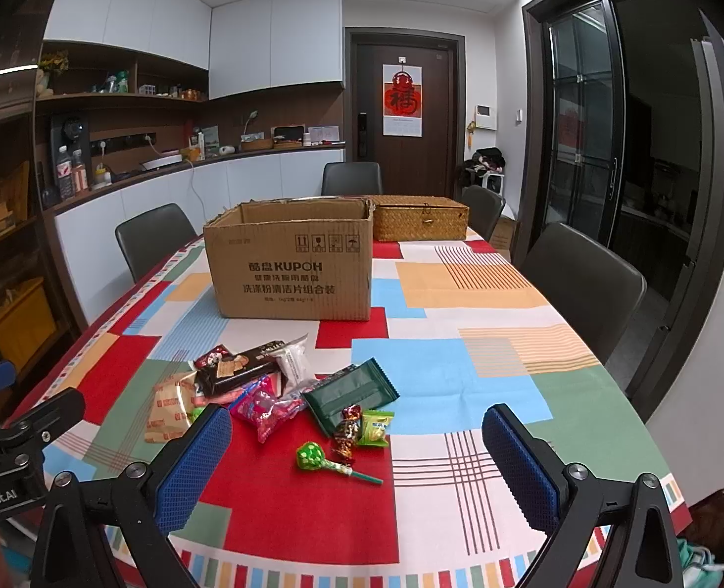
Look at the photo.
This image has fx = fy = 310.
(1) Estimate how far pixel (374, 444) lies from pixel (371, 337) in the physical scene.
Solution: About 178mm, straight-line.
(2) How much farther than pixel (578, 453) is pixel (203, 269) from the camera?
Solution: The gap is 403mm.
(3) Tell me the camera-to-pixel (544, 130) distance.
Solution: It's about 1551mm away.
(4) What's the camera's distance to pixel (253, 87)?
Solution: The camera is 1747mm from pixel (253, 87).
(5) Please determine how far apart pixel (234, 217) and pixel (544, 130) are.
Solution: Estimated: 2031mm.
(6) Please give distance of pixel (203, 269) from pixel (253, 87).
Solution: Close to 1888mm.
